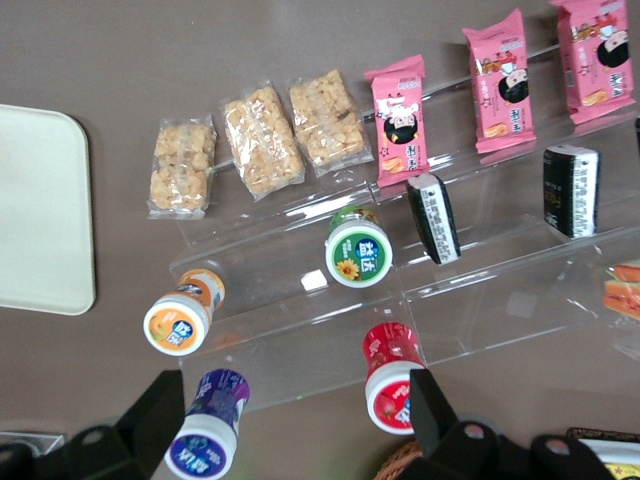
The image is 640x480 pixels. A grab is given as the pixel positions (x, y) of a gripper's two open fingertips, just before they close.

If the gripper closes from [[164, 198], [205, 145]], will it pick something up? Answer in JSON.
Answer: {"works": false, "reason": "too_narrow"}

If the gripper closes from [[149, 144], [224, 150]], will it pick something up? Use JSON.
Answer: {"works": true}

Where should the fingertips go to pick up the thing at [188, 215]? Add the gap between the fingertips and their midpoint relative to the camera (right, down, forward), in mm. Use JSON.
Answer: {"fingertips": [[148, 173], [222, 178]], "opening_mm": 87, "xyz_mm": [-161, -75, 444]}

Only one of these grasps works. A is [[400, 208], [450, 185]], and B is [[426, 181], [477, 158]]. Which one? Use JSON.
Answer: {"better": "A", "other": "finger_hits_object"}

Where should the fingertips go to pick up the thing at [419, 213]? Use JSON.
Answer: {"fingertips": [[404, 225], [457, 207]]}

